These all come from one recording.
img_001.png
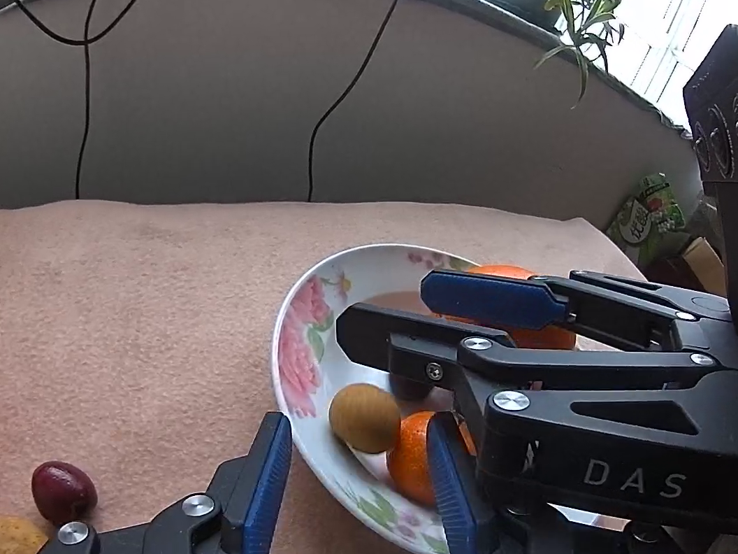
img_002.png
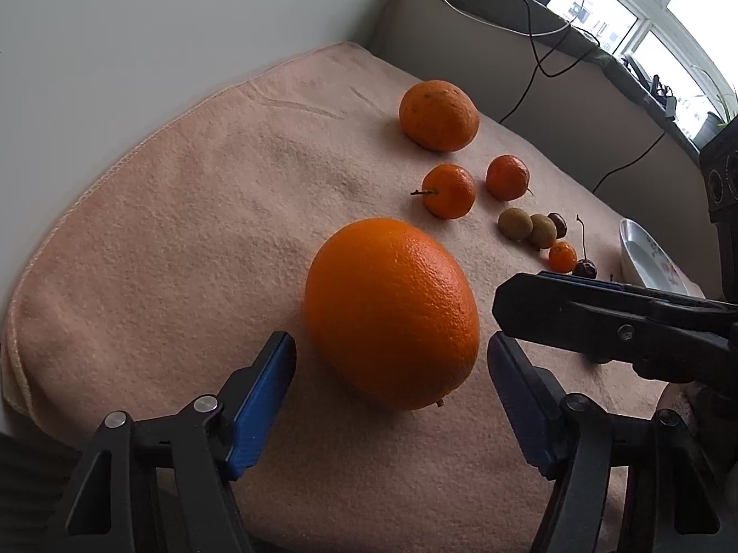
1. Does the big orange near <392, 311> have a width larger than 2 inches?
yes
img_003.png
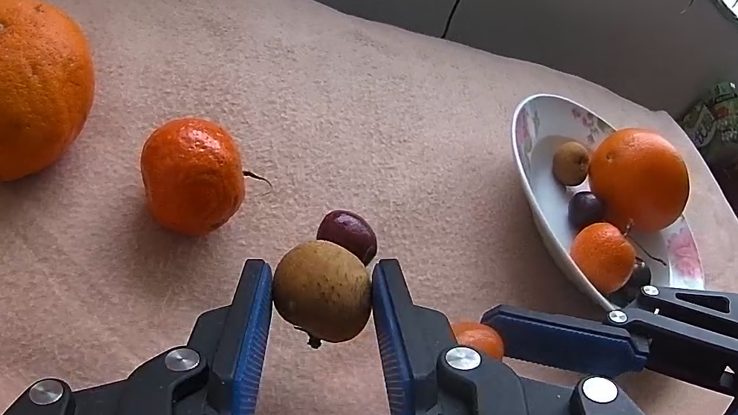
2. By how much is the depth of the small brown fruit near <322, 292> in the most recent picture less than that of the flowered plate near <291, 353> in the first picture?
2.3 inches
